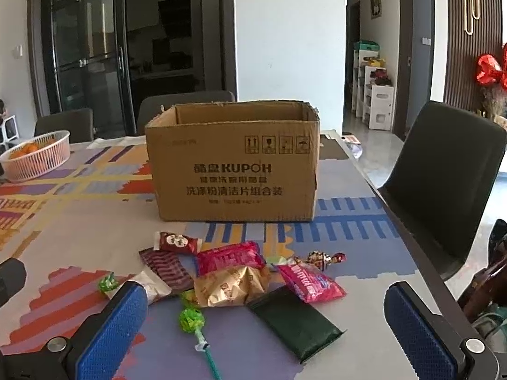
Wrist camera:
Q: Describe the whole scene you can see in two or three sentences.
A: A table with a colourful patterned covering holds an open cardboard box, with several wrapped snacks and lollipops scattered in front of it. A white basket with orange items sits to the left, and dark chairs stand around the table. Behind it are dark-framed glass doors, a pale wall and a doorway, and my two gripper fingers with blue pads show at the bottom edges.
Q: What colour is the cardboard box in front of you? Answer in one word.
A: Brown
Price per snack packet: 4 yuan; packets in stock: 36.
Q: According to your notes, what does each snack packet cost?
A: 4 yuan
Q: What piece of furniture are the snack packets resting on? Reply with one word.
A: Table
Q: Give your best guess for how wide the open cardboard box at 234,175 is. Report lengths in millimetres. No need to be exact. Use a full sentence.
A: The width across the open cardboard box at 234,175 works out to 231 mm.
